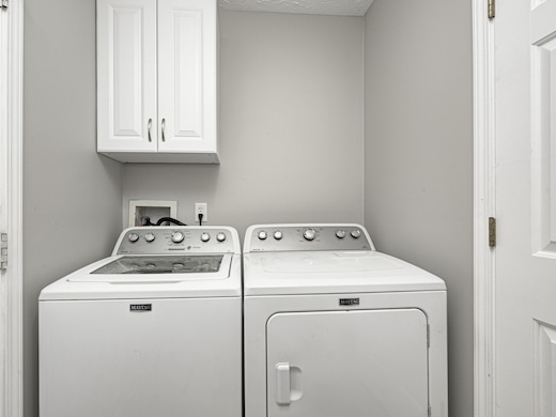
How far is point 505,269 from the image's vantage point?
0.96m

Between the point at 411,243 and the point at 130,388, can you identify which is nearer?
the point at 130,388

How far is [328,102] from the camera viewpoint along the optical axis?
1.97 meters

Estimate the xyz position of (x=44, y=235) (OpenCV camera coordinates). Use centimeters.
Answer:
(-88, 10, 100)

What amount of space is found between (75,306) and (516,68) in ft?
5.18

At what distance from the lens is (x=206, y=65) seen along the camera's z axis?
58.3 inches

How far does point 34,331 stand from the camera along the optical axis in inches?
37.8

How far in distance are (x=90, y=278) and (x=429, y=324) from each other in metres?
1.24

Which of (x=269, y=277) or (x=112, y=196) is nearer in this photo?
(x=269, y=277)

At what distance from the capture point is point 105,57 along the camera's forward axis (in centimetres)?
140

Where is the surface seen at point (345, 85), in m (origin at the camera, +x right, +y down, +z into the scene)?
(0.45, -0.84, 1.99)

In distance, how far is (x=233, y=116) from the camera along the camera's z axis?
187cm

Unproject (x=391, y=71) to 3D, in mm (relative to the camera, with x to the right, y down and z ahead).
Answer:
(613, -750, 1624)

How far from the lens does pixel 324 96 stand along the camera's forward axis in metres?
1.96

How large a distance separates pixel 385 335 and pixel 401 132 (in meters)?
1.01

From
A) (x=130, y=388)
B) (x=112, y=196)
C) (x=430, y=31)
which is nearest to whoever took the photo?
(x=130, y=388)

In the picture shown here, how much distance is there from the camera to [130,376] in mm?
914

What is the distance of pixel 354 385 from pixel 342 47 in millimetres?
1968

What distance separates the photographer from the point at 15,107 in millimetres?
861

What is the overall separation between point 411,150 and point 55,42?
5.30 ft

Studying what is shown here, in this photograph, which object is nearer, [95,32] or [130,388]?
[130,388]

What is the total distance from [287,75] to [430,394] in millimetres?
1839

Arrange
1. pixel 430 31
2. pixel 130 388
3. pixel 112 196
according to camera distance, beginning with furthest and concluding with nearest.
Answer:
pixel 112 196 → pixel 430 31 → pixel 130 388
